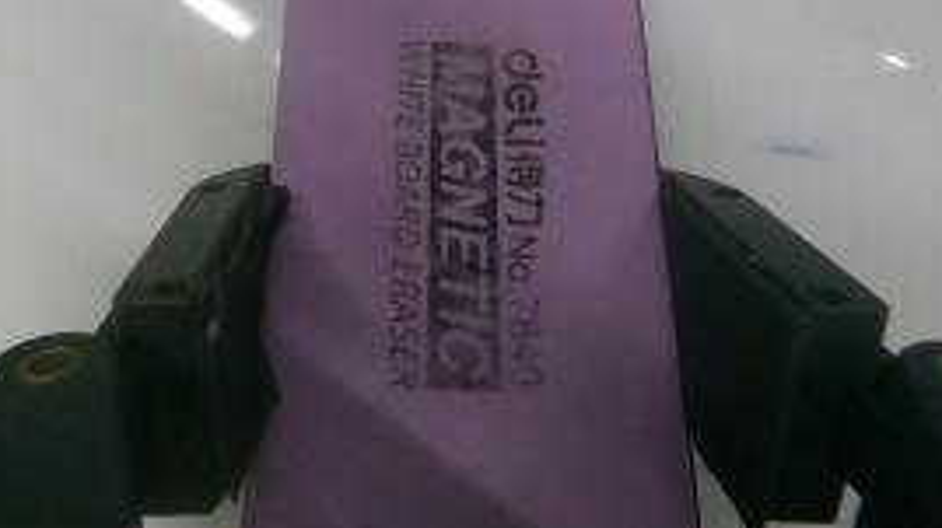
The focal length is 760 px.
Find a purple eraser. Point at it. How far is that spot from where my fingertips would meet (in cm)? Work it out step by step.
Where the fingertips would meet: at (444, 232), depth ~ 11.2 cm
Purple eraser: at (471, 480), depth ~ 7.6 cm
Ahead = object depth - fingertip depth = 7.6 - 11.2 = -3.6 cm
Right of the fingertips ~ 0.0 cm
Down from the fingertips ~ 2.3 cm
Distance = sqrt(ahead**2 + right**2 + down**2) = sqrt((-3.6)**2 + 0.0**2 + 2.3**2) = 4.3 cm
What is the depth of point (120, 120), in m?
0.13
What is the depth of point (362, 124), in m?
0.09
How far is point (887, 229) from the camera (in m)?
0.12
